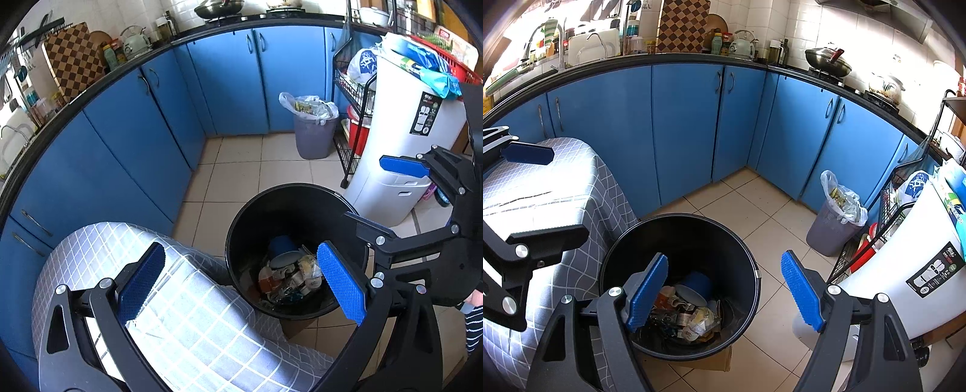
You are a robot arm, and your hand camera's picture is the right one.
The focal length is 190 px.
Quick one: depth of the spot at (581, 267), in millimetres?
about 167 mm
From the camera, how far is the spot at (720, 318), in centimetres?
about 38.7 cm
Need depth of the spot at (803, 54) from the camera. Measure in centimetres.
about 103.5 cm
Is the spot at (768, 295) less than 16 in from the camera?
no
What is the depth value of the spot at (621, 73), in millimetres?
about 422 mm
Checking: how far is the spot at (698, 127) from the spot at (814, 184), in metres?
about 0.744 m
